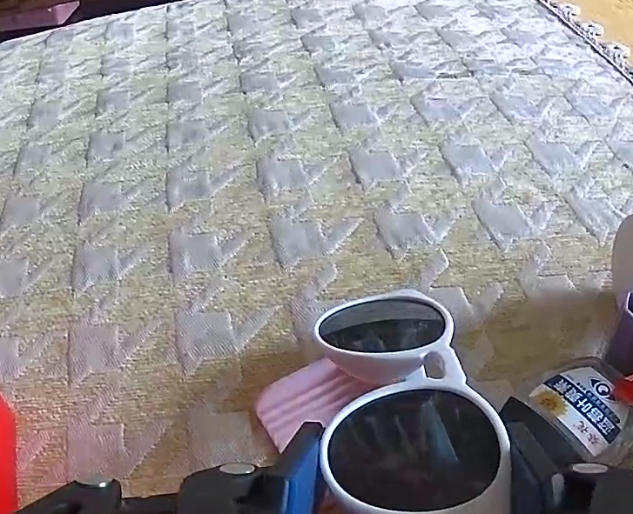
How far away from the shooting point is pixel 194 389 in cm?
21.8

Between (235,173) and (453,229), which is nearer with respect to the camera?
(453,229)

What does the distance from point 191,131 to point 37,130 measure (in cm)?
9.9

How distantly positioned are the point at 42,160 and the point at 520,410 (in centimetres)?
27.1

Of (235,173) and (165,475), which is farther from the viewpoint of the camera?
(235,173)

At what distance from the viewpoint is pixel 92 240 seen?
27.8cm

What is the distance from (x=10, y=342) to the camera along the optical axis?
23.9 centimetres

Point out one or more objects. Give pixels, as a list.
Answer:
- white sunglasses (414, 450)

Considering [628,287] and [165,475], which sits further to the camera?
[628,287]

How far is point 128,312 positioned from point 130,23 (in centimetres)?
27.0

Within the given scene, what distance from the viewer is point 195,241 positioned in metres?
0.27

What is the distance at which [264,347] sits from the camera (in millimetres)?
230

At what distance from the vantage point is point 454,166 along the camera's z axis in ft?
0.98

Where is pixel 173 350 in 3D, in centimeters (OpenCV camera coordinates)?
(-5.2, 3.3, 23.2)

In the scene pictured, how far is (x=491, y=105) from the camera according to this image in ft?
1.10

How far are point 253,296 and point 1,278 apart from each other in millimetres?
118

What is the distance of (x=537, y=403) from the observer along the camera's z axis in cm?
18.6

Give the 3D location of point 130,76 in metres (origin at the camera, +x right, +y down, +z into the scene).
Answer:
(-0.118, -0.112, 0.385)
